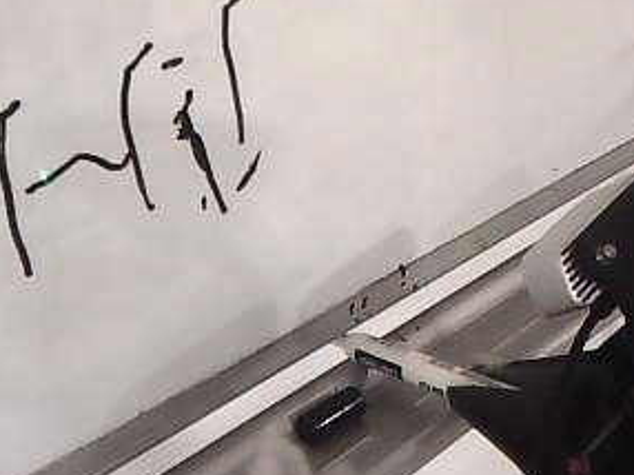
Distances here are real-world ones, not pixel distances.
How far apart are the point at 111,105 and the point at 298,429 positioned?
0.183 m

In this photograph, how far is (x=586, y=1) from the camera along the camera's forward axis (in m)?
0.542

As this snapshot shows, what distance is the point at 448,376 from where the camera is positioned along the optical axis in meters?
0.462

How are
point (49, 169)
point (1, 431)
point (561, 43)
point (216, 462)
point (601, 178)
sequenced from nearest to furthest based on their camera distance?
point (49, 169), point (1, 431), point (216, 462), point (561, 43), point (601, 178)

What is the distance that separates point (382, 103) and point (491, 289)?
0.149 metres

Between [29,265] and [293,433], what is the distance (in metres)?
0.161

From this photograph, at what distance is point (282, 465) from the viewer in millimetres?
448

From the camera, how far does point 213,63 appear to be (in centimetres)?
37.8

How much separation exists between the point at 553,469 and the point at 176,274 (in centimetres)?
16.5

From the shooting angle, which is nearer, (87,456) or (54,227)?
(54,227)

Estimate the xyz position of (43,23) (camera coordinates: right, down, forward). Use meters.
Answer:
(-0.089, -0.070, 0.323)

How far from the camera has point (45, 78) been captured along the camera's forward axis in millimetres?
331

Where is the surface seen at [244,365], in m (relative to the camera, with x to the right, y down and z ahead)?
(-0.032, 0.057, 0.455)

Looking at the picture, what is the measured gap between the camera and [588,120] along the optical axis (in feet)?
1.942

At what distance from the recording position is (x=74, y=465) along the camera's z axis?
1.326ft

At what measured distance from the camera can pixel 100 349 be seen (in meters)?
0.393

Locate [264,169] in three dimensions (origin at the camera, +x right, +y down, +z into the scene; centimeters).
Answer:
(-2.2, -2.8, 41.8)

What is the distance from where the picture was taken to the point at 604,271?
0.349 meters

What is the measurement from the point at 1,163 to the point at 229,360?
15.4 cm

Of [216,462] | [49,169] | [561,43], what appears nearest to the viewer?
[49,169]

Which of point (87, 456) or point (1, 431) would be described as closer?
point (1, 431)

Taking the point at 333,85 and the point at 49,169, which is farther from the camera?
the point at 333,85

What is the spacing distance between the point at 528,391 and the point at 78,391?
17.8cm
